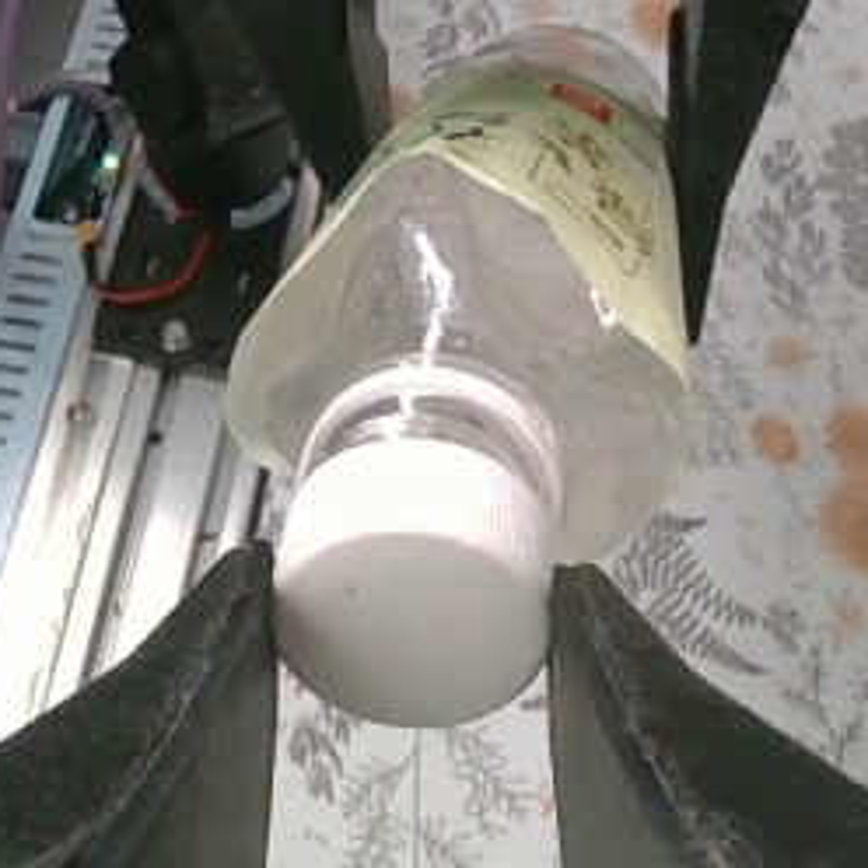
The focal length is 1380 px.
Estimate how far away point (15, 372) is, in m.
0.573
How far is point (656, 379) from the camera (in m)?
0.177
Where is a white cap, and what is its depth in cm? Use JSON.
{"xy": [414, 544], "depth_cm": 13.3}
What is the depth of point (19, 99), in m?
0.628
